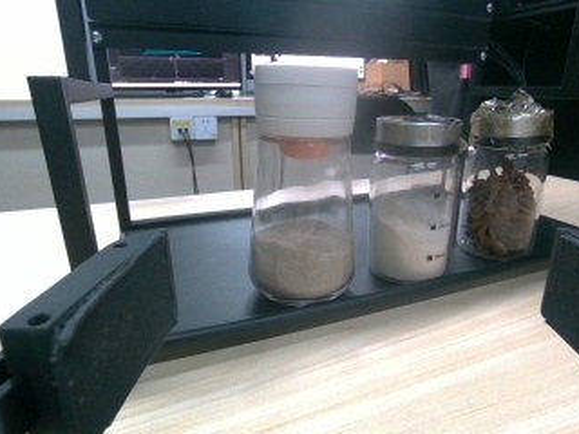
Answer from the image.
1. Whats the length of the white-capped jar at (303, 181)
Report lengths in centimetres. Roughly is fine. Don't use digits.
fourteen centimetres
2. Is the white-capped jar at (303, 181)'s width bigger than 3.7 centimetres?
yes
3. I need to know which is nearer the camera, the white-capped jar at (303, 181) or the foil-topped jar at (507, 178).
the white-capped jar
